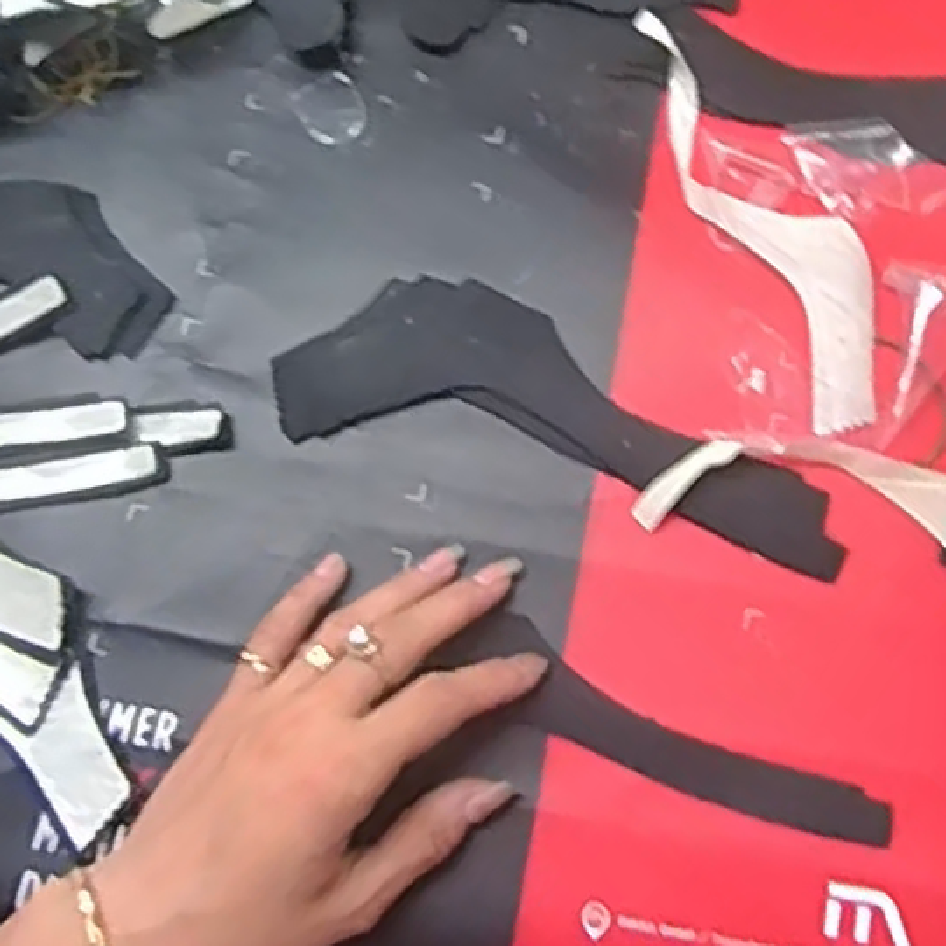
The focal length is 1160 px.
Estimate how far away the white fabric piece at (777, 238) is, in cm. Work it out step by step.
Opposite edges: (642, 9), (872, 423)
True size ≈ 17.7 cm
Apparent size = √((872 - 642)² + (423 - 9)²) = 474 px
Distance from the camera = focal length × true size / apparent size = 1160 × 17.7 / 474 = 43.3 cm
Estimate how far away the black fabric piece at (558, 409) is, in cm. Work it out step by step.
Opposite edges: (272, 361), (826, 506)
True size ≈ 20.4 cm
Apparent size = √((826 - 272)² + (506 - 361)²) = 573 px
Distance from the camera = focal length × true size / apparent size = 1160 × 20.4 / 573 = 41.3 cm
